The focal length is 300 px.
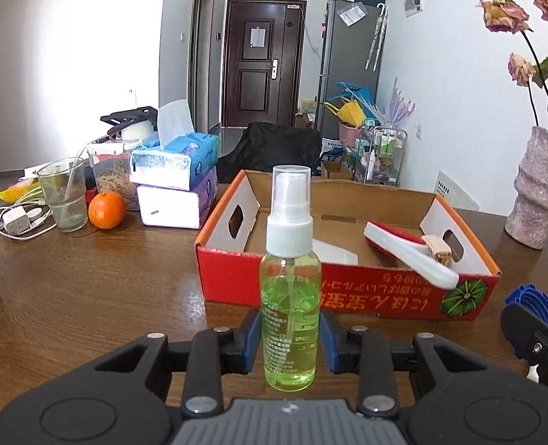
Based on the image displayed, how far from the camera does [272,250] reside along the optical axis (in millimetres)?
137

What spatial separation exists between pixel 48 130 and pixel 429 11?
3.568 m

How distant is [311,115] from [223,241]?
381.3cm

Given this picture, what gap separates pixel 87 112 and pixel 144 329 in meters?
2.964

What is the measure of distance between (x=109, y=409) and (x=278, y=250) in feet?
0.320

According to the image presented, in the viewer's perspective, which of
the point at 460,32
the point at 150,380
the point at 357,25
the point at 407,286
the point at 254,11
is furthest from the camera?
the point at 254,11

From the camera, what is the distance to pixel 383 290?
27.9 centimetres

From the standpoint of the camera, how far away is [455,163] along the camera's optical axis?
49.05 inches

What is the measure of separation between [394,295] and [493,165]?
1.031 m

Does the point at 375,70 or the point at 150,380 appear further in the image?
the point at 375,70

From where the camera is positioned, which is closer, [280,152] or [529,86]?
[529,86]

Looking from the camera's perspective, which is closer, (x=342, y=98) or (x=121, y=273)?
(x=121, y=273)

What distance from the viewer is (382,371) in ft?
0.228

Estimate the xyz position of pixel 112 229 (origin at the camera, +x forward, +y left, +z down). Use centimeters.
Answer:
(43.4, 25.7, 0.8)

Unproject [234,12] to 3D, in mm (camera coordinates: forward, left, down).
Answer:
(3743, 634, -3160)

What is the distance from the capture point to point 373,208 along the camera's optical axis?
478 mm

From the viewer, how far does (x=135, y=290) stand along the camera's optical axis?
1.056 feet

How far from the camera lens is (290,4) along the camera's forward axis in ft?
11.951

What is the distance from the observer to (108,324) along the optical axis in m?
0.270

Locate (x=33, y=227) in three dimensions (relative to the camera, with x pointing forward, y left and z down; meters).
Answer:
(0.415, 0.429, 0.000)

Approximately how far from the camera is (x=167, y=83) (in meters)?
2.524

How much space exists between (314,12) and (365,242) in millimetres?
4529

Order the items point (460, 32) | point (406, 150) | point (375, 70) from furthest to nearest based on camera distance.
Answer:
point (375, 70) → point (406, 150) → point (460, 32)
